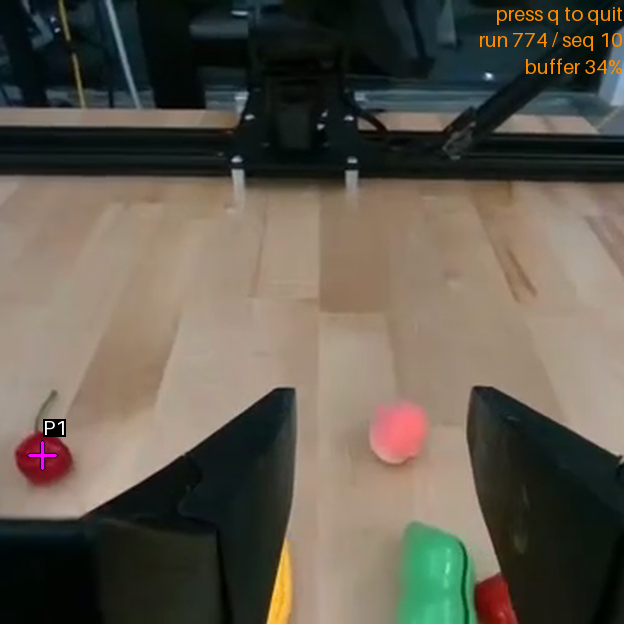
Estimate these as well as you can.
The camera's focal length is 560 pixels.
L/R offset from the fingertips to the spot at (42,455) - 15.3 centimeters left
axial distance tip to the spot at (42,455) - 13.7 centimeters
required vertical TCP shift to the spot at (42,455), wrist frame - 10.1 centimeters down
